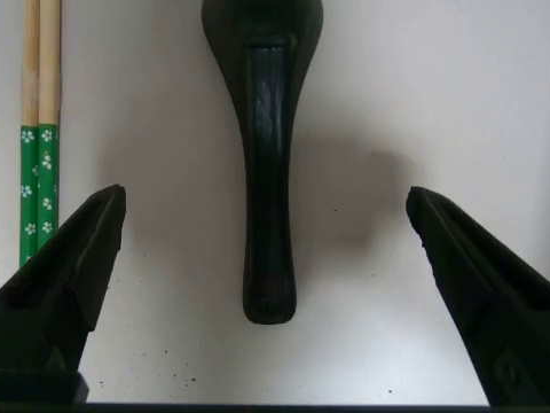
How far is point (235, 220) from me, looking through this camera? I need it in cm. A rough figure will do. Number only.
16
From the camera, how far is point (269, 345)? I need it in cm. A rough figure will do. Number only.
17
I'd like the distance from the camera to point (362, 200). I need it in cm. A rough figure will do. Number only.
16
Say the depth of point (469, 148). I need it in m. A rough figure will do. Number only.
0.16
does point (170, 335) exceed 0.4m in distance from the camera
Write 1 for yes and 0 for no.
0
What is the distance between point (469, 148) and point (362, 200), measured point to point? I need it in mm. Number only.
49
